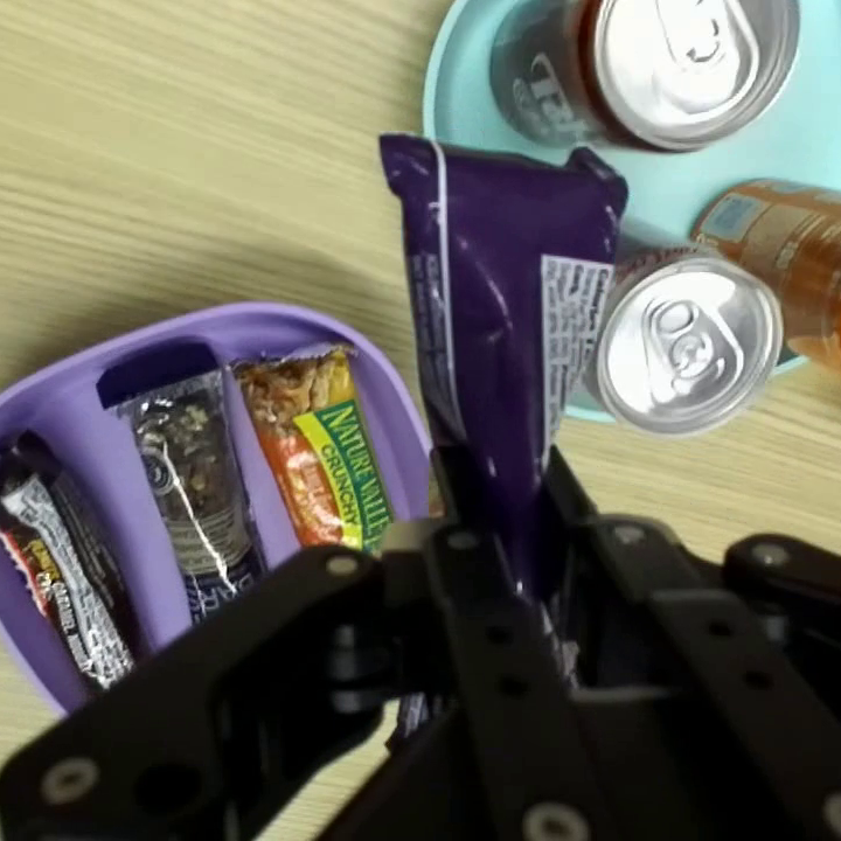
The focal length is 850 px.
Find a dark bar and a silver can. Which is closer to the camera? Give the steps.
Dark bar: at (62, 561), depth ~ 33.9 cm
Silver can: at (685, 345), depth ~ 24.4 cm
Compare the depths: 24.4 < 33.9
Closer to the camera: silver can
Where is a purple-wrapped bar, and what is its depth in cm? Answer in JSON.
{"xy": [498, 314], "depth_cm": 14.1}
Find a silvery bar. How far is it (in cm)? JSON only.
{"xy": [190, 478], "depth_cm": 32.7}
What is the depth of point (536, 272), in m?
0.141
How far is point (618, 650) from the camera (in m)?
0.115
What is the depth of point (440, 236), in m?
0.139
